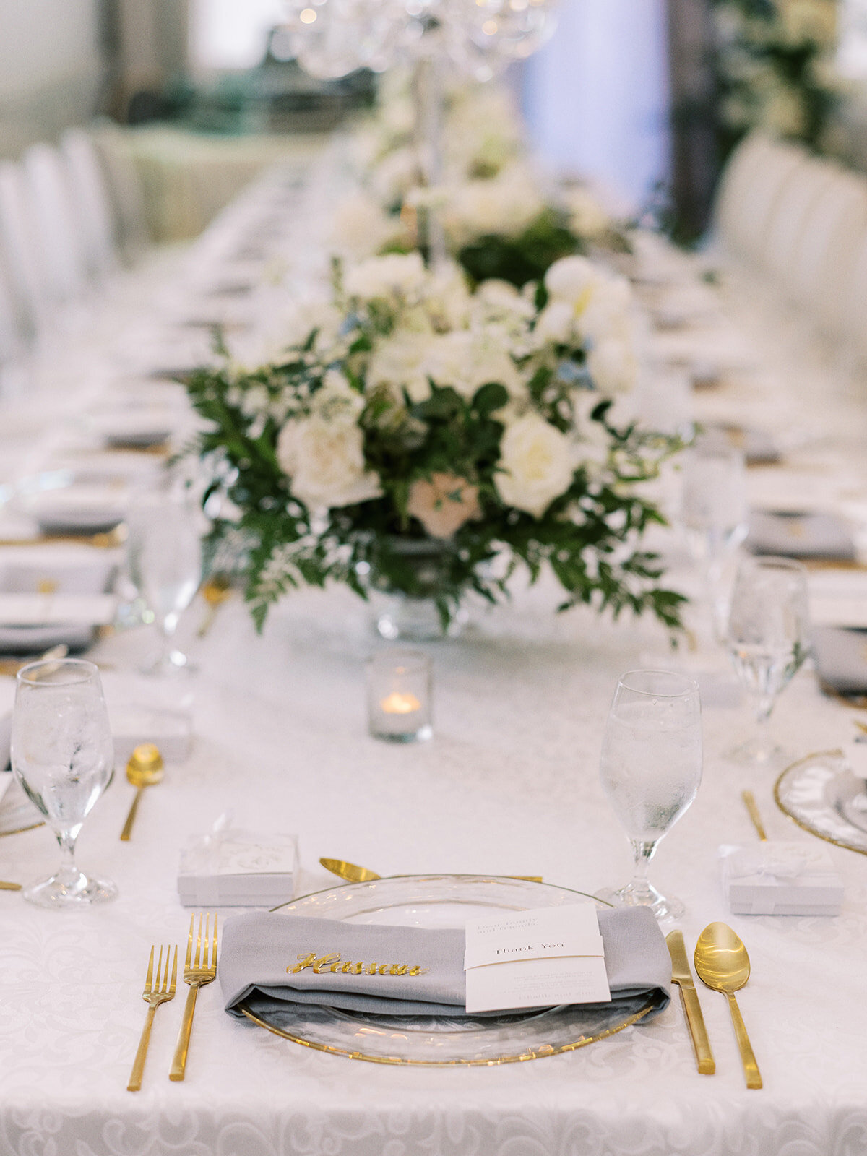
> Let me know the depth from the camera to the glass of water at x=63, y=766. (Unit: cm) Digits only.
152
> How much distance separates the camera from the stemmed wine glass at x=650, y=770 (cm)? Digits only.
150
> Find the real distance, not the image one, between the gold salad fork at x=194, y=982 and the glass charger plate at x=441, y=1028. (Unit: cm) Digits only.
19
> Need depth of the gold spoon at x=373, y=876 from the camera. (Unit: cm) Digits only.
161
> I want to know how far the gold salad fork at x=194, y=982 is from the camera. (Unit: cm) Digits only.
147
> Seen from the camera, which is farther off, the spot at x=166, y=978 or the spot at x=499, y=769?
spot at x=499, y=769
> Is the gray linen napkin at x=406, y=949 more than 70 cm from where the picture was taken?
yes
